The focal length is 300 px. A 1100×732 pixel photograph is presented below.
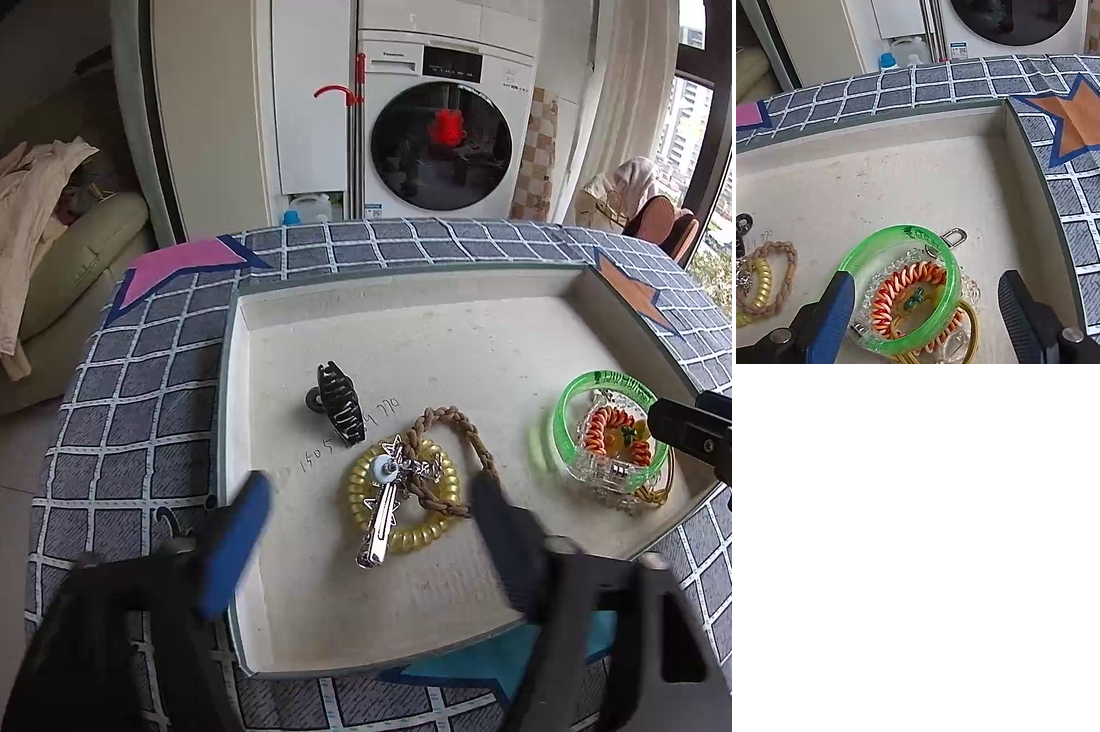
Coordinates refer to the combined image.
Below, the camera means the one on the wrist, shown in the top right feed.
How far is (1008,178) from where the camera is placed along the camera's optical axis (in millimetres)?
216

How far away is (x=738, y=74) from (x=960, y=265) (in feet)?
3.22

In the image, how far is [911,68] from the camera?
0.36 m

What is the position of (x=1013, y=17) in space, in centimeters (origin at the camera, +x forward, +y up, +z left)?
(98.6, 64.3, -36.1)

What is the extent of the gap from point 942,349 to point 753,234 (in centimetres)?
18.2

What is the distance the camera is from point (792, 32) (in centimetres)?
86.0

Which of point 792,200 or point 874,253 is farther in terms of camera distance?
point 792,200

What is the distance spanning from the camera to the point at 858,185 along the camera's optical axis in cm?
23.8

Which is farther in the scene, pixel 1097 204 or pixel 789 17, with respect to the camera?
pixel 789 17

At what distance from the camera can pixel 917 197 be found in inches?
8.64

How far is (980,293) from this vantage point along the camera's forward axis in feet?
0.53

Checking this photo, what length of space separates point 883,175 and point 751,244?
12.6cm

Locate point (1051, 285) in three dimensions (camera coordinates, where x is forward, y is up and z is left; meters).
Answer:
(0.147, -0.057, -0.074)

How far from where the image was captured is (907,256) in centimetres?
17.3

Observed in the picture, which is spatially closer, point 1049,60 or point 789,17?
point 1049,60

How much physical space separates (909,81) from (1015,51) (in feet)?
3.15

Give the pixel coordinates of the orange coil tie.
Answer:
(913,298)

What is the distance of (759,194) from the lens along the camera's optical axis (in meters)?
0.26
